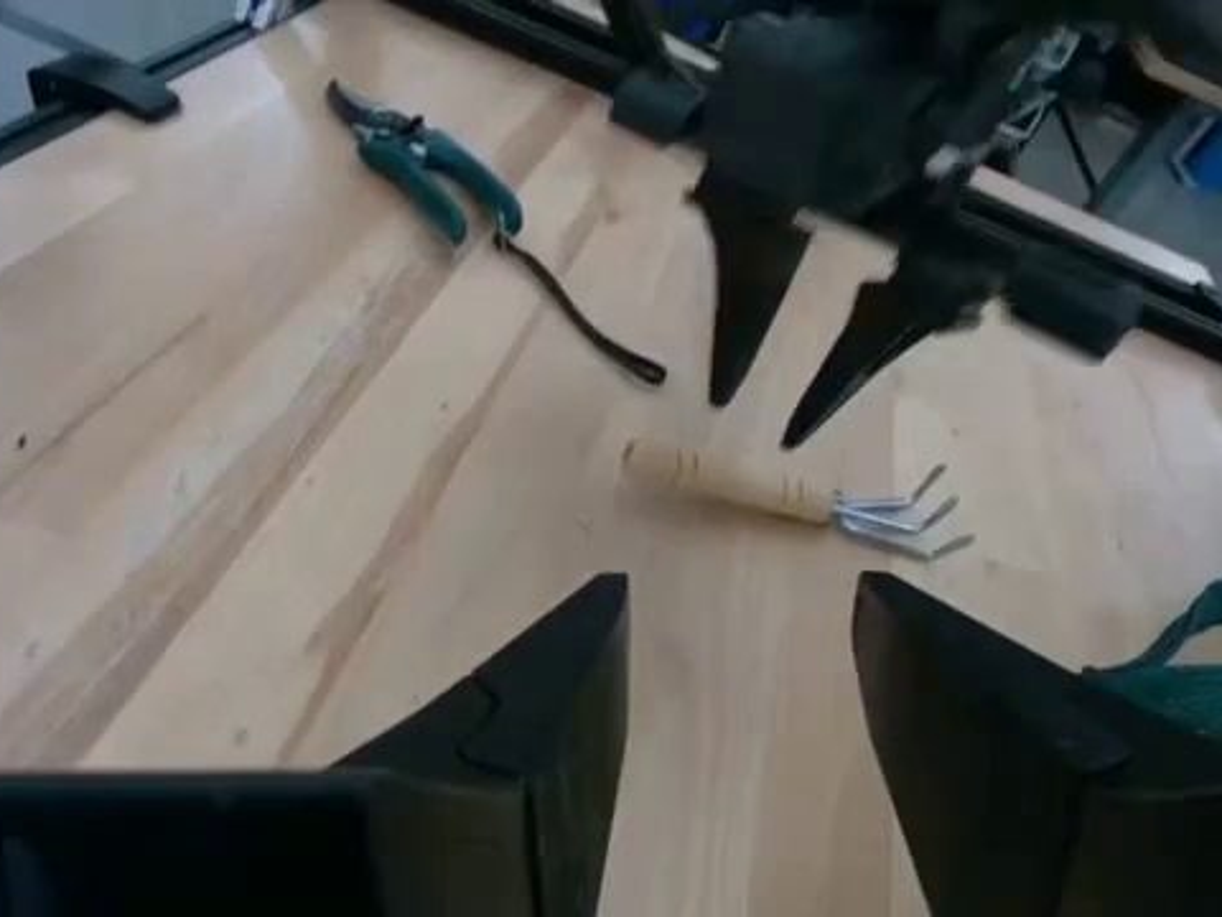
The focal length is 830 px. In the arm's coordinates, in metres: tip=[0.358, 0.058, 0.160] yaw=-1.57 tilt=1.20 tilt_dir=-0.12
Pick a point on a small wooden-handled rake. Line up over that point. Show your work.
Small wooden-handled rake: at (770, 492)
Going straight down, the gripper lands: below the picture
Offset right in the picture ≈ 0.081 m
Offset up in the picture ≈ 0.183 m
Picture right, in the arm's axes = (cos(yaw), sin(yaw)) = (cos(-1.57), sin(-1.57)) = (0.001, -1.000)
Picture up, in the arm's axes = (-sin(yaw), cos(yaw)) = (1.000, 0.001)
Move = offset right · picture right + offset up · picture up = 0.081 · (0.001, -1.000) + 0.183 · (1.000, 0.001) = (0.183, -0.081) m
New position = tip + move = (0.358, 0.058) + (0.183, -0.081) = (0.541, -0.023) m
Length of the move = √(0.183² + (-0.081)²) = 0.200 m
Lined up before the move (within 0.02 m)? 0.200 ≥ 0.02, so no
